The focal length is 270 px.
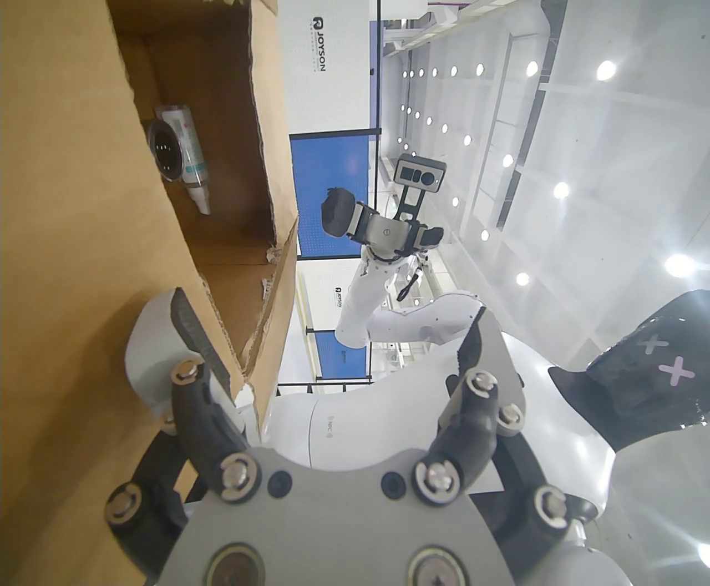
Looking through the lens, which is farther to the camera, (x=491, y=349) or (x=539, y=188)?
(x=539, y=188)

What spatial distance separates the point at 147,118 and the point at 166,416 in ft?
1.183

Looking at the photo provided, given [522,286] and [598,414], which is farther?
[522,286]

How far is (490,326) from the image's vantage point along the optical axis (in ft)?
0.356

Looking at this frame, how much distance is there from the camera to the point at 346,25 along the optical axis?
6.793 feet

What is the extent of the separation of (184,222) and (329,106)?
2738 millimetres

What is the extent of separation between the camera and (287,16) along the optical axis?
2036mm

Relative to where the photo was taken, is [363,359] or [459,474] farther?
[363,359]

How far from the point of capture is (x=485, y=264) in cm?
561.2

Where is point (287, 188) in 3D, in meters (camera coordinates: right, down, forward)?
(-0.070, -0.145, 0.351)

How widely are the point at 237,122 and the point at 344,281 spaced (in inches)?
141.83

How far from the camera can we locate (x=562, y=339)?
4180 mm

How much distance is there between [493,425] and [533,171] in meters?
5.620

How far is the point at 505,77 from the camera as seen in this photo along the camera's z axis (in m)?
4.309

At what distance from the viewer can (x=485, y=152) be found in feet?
16.506

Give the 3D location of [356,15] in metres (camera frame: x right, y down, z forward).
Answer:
(0.143, -2.300, 2.022)

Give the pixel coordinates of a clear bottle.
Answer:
(191, 152)

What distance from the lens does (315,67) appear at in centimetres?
227.4
